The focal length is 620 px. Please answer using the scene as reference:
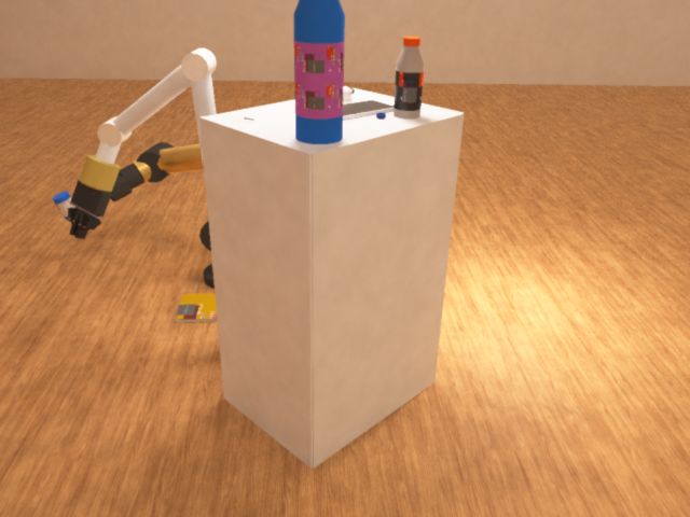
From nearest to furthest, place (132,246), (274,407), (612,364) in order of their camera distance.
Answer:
(274,407) → (612,364) → (132,246)

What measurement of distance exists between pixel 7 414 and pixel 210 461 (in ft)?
1.568

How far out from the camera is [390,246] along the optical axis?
1.136 metres

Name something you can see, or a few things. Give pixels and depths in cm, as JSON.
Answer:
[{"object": "bottle", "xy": [409, 80], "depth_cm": 108.4}]

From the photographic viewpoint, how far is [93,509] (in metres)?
1.102

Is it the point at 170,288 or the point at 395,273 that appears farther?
the point at 170,288

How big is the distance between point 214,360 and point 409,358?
0.495 meters

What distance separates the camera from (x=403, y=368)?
4.337 ft

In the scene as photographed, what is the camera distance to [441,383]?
1442mm

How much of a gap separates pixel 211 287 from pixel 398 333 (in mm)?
752

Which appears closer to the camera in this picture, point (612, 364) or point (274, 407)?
point (274, 407)

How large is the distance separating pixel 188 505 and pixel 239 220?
526 millimetres

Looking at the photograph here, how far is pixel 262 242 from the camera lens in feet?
3.530

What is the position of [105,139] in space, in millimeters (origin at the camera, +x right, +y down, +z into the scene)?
(-531, -264, 1362)

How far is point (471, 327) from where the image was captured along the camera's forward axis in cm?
165.9

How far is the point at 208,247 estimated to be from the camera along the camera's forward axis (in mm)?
1762

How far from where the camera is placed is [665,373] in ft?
4.913

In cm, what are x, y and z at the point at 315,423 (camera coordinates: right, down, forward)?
(-5.6, 31.0, 115.4)
